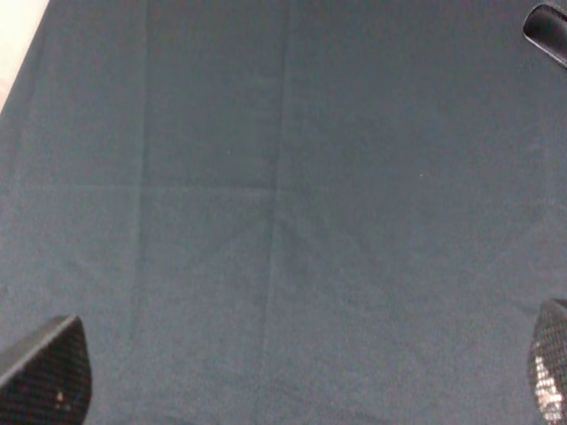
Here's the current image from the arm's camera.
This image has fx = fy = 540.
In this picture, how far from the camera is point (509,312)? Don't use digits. Thirty-five centimetres
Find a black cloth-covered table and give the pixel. (267,196)
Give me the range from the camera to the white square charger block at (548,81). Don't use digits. White square charger block not visible
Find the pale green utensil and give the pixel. Pale green utensil not found
